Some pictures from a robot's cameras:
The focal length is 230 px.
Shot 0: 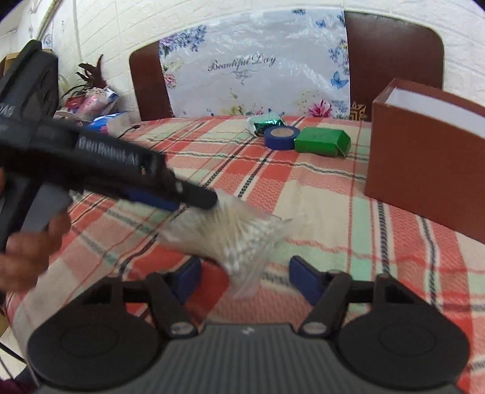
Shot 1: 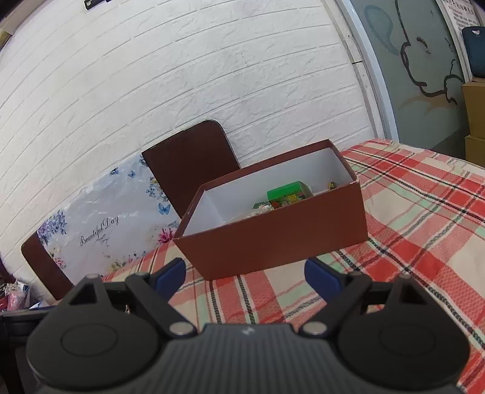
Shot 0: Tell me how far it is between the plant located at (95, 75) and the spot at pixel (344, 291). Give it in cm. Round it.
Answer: Around 99 cm.
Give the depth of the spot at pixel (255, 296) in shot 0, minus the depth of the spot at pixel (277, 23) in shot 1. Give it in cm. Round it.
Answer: -32 cm.
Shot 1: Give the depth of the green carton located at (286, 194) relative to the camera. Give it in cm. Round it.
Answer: Around 36 cm.
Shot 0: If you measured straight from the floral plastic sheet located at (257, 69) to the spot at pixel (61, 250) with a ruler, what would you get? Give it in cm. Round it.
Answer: Around 48 cm.
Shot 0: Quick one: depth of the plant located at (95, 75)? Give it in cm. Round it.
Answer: Around 60 cm.
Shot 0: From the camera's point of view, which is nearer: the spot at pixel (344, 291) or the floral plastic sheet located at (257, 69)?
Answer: The spot at pixel (344, 291).
